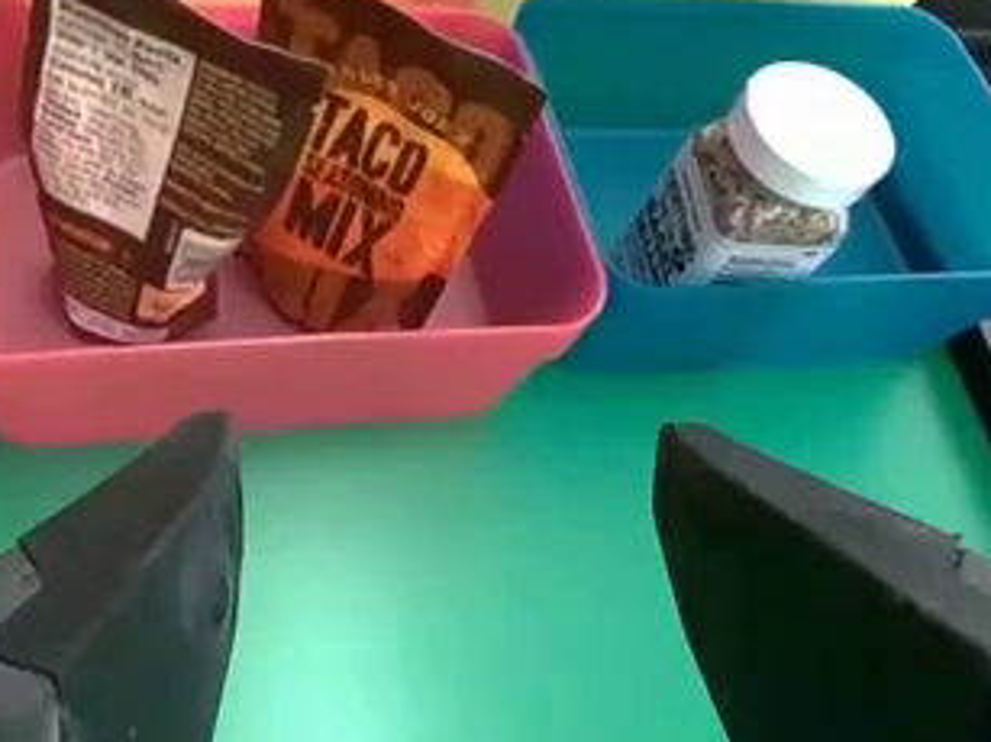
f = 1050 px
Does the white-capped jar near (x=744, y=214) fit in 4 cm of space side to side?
nope

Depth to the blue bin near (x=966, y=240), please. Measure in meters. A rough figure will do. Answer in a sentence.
In camera coordinates, the blue bin near (x=966, y=240) has a depth of 0.39 m.

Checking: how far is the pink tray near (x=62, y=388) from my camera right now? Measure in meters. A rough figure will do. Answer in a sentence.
From where the picture was taken, the pink tray near (x=62, y=388) is about 0.27 m away.

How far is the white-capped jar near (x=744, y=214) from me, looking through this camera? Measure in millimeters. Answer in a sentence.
In camera coordinates, the white-capped jar near (x=744, y=214) has a depth of 302 mm.

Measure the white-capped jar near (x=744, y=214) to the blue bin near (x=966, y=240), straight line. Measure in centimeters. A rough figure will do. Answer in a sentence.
The actual distance between the white-capped jar near (x=744, y=214) and the blue bin near (x=966, y=240) is close to 15 cm.

